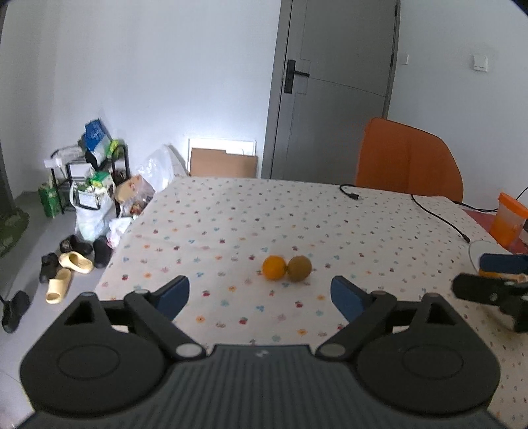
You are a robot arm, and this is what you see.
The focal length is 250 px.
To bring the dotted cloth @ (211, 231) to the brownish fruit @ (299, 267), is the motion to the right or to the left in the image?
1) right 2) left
1)
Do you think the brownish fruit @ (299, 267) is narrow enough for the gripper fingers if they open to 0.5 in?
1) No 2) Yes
1)
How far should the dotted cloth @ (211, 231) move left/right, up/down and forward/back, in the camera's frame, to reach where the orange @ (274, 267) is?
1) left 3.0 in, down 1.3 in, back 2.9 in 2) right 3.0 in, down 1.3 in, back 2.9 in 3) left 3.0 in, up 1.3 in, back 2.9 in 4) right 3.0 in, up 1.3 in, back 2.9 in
2)
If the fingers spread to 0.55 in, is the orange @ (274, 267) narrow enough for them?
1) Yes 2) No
2)
